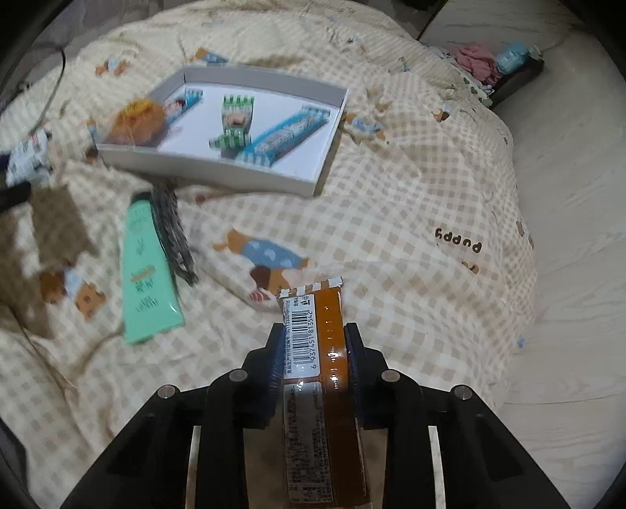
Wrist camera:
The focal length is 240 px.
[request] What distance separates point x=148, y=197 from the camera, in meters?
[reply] I'd say 0.18 meters.
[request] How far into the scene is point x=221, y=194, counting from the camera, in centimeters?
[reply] Looks like 21 centimeters.
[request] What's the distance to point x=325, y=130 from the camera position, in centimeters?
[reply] Close to 26 centimeters.
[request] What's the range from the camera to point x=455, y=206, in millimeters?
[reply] Its depth is about 228 millimeters.
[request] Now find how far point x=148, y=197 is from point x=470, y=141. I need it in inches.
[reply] My estimate is 17 inches.
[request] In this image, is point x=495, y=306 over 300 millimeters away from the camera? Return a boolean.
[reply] False
